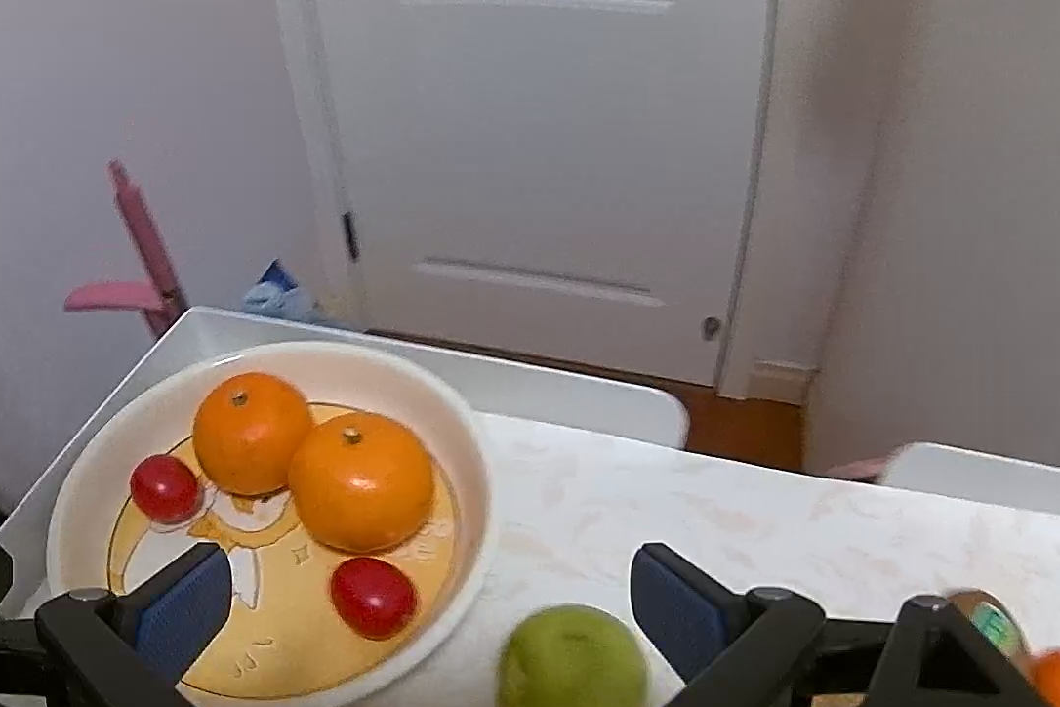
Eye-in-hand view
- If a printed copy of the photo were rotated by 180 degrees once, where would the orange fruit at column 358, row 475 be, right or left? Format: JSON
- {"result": "right"}
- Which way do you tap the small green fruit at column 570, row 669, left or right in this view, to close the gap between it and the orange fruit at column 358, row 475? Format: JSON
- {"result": "left"}
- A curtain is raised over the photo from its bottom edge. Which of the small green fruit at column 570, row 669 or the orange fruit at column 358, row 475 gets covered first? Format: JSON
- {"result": "the small green fruit"}
